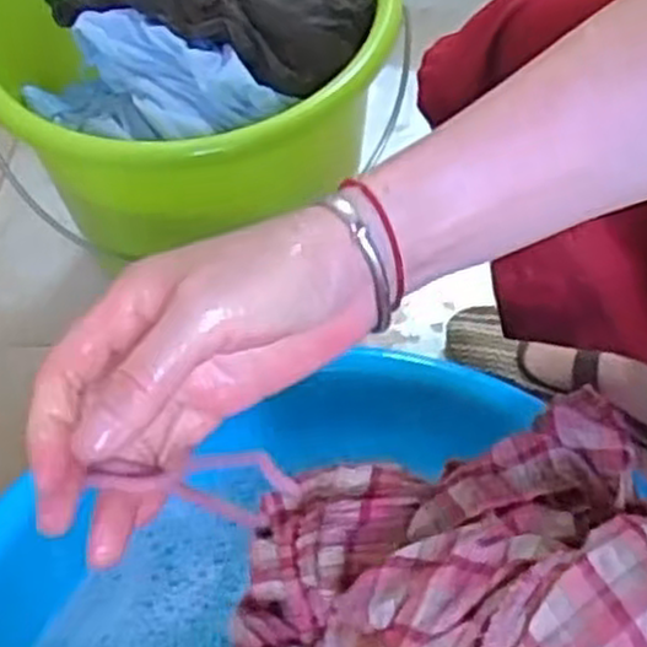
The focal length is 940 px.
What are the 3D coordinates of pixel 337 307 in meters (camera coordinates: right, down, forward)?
(0.005, -0.007, 0.335)

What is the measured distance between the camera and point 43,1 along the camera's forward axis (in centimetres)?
73.9

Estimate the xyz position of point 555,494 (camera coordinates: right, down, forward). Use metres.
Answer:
(0.092, 0.066, 0.382)

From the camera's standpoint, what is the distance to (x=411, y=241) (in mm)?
337

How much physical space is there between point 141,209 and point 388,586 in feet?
1.198

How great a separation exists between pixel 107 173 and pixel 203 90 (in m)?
0.103

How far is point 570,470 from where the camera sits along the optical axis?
387 mm

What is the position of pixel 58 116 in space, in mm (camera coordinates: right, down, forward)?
(-204, -160, 703)

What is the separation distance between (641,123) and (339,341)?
0.455 feet

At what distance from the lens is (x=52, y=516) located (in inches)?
13.46

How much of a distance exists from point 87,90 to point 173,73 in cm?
11.4

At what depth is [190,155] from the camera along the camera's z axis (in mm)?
578

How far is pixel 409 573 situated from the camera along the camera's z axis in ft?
1.150

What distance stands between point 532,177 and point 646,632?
6.15 inches

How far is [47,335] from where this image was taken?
84.3cm

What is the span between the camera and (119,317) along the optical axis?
338 mm

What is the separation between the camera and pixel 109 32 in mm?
663
